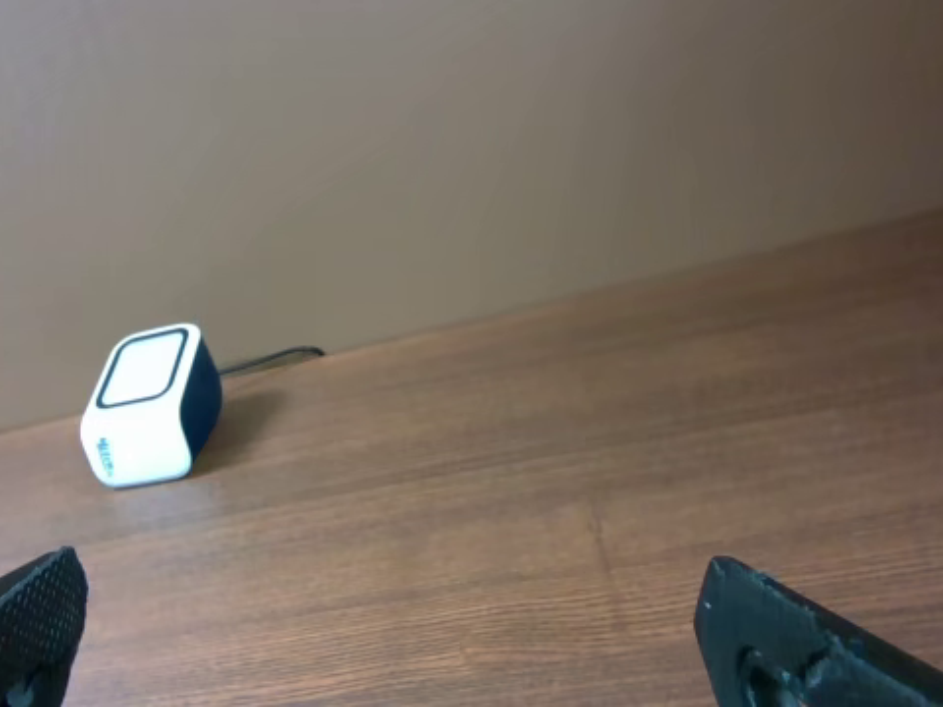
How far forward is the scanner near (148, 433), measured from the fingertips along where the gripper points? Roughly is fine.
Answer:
Approx. 14 in.
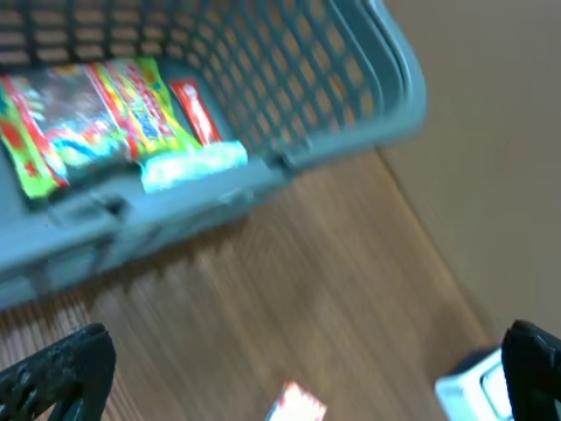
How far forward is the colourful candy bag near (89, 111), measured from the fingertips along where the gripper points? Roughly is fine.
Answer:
Approx. 12 in.
